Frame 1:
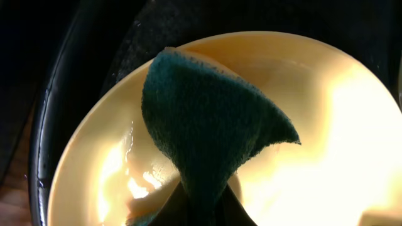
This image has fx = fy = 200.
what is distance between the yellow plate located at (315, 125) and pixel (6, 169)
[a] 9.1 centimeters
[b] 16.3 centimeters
b
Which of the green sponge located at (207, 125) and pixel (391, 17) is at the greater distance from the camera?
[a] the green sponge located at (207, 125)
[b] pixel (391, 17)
b
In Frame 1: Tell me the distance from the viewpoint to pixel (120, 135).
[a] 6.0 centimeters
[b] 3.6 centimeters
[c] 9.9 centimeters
c
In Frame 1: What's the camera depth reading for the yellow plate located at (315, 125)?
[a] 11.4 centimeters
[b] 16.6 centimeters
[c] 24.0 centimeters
a
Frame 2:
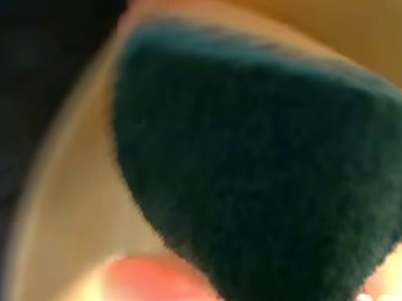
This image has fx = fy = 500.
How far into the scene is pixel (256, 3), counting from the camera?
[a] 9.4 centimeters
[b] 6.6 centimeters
a
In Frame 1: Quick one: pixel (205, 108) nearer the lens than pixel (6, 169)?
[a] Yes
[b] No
a
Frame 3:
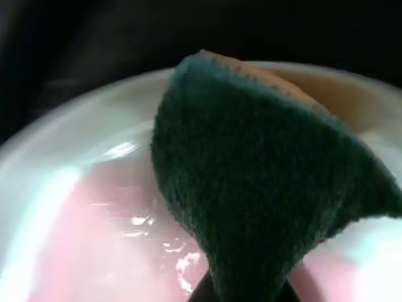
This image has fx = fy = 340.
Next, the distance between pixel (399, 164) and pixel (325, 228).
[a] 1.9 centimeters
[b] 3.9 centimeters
b
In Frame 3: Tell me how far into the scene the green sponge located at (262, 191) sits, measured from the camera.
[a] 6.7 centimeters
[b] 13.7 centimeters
a
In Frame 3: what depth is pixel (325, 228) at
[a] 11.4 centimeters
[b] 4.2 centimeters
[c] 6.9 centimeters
c
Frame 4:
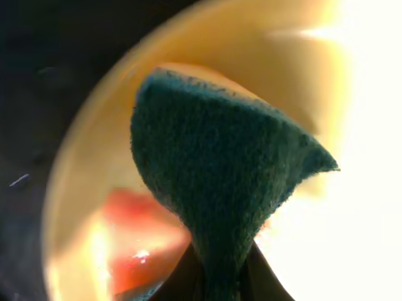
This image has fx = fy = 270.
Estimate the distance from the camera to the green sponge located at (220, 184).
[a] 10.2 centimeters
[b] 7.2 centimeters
b
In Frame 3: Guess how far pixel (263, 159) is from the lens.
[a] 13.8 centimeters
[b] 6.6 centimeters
b
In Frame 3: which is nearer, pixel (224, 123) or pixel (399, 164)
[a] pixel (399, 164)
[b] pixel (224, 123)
b
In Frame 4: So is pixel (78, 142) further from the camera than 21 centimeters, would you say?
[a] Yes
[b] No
b
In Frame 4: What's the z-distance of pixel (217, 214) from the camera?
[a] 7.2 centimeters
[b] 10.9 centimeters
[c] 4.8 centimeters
a
